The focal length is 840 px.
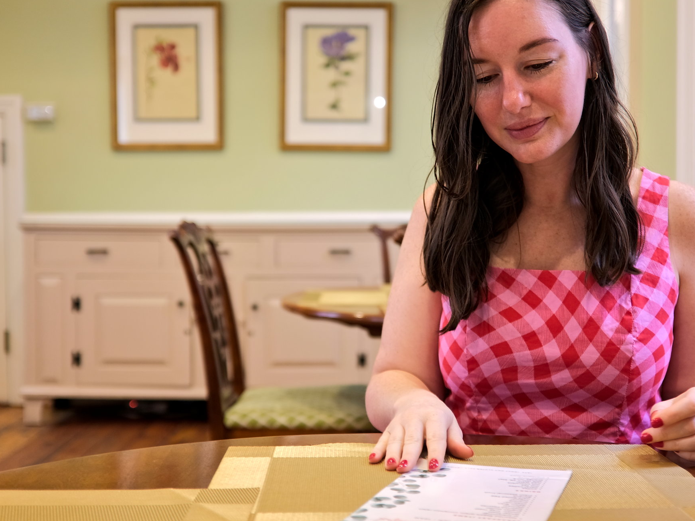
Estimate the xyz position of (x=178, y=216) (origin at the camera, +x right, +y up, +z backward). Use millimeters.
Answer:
(-905, 238, -4562)

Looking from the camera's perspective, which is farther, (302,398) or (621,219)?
(302,398)

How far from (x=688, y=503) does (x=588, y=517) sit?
0.11m

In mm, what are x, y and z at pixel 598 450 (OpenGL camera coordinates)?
(293, -222, -973)

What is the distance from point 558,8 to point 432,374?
0.61 meters

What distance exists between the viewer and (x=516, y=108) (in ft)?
3.90

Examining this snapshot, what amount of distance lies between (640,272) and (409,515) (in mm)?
669

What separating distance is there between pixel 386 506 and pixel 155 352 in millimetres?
3585

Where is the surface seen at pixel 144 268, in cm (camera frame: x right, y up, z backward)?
(-100, -4, -421)

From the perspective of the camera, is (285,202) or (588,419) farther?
(285,202)

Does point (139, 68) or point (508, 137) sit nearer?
point (508, 137)

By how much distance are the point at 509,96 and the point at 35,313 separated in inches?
141

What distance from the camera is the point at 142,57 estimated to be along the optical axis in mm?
4672

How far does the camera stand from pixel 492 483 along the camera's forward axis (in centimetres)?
84

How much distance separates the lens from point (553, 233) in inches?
53.3

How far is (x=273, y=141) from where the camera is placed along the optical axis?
15.4ft

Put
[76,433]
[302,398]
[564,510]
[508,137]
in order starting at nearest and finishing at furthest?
[564,510]
[508,137]
[302,398]
[76,433]

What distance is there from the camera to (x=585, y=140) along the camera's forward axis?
134 cm

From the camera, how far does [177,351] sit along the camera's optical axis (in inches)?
166

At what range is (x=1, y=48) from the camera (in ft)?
15.5

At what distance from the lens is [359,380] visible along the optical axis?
4193 millimetres

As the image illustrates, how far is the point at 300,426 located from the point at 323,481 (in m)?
1.42

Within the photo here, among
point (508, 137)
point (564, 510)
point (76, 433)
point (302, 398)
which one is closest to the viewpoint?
point (564, 510)
